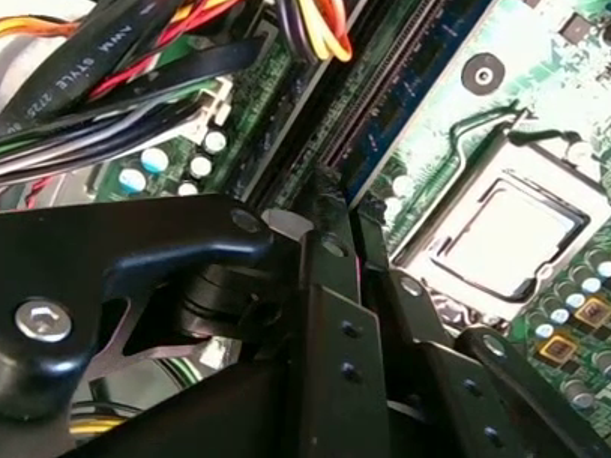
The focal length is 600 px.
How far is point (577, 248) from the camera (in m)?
0.19
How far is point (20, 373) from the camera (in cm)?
6.5
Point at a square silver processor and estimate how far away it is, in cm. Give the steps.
Pixel: (521, 212)
Endpoints: (453, 297), (562, 162)
Size in pixels = sqrt((562 - 453)^2 + (297 - 162)^2) = 174 px
True size ≈ 5.4 cm
Depth = focal length * true size / size in pixels = 600 * 5.4 / 174 = 18.6 cm
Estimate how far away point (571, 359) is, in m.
0.22
